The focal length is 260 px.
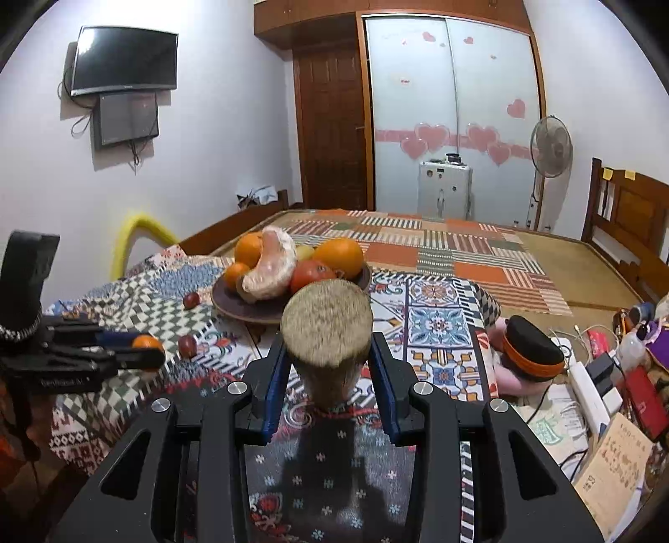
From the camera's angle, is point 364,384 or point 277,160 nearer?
point 364,384

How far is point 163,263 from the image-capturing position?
0.71 m

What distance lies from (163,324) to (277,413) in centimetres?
26.8

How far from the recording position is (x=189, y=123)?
133.0cm

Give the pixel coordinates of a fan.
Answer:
[550,146]

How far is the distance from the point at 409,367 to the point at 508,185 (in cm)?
225.5

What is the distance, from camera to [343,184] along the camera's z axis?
2.71 m

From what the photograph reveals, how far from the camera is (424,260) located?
2.670 ft

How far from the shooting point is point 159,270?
0.45 m

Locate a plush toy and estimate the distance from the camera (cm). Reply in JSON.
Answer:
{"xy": [526, 354], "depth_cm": 29.9}

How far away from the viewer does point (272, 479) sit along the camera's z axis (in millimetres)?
119

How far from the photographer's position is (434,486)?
0.129ft

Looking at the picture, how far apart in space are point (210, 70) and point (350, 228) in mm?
1671

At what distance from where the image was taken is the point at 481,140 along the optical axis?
1570mm

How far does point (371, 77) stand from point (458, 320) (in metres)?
2.20

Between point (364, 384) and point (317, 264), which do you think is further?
point (317, 264)

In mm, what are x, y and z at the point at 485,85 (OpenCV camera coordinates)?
(1254, -1512, 1319)

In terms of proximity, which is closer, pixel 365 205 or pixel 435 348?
pixel 435 348

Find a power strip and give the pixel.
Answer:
(591, 389)

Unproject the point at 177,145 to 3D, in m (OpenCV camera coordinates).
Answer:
(-0.949, -0.844, 1.293)
